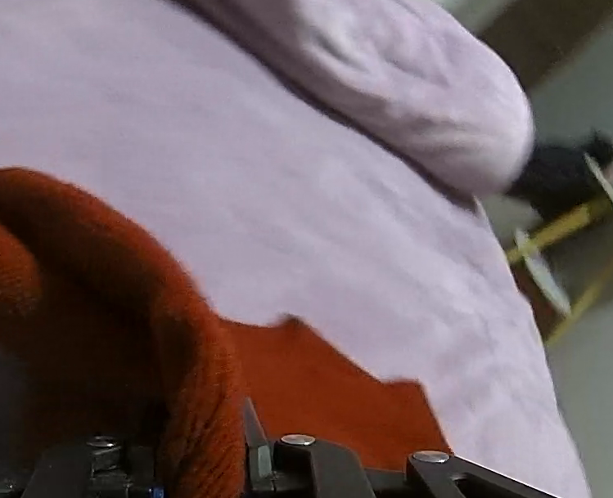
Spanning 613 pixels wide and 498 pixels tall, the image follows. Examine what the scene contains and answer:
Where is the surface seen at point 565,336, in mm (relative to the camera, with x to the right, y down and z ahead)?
(1032, 328, 2238)

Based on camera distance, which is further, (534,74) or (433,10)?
(534,74)

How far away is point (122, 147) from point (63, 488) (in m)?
0.398

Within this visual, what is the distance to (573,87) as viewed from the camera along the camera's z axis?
284.9cm

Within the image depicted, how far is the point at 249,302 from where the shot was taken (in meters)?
0.433

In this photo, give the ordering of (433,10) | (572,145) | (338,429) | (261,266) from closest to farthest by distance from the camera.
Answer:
1. (338,429)
2. (261,266)
3. (433,10)
4. (572,145)

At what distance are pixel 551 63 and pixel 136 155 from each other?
10.258 ft

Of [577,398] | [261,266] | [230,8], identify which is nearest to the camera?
[261,266]

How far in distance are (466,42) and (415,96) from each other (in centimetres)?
22.8

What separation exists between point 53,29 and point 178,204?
21.3cm

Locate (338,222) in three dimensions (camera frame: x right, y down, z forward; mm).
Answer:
(33, -27, 630)

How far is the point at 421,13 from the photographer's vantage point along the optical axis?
1041 millimetres

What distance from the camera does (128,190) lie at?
1.374ft

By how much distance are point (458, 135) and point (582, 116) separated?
2.164m

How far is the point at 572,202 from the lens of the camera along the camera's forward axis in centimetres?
227.3

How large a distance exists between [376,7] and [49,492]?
0.926 metres

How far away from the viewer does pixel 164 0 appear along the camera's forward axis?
0.716 m

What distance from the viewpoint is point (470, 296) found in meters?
0.764

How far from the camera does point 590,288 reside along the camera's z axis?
2189 millimetres

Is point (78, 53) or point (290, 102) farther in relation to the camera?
point (290, 102)

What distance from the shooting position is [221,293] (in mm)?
419

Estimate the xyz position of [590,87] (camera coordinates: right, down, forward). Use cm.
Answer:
(144.7, -79.3, 275.7)

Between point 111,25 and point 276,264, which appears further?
point 111,25
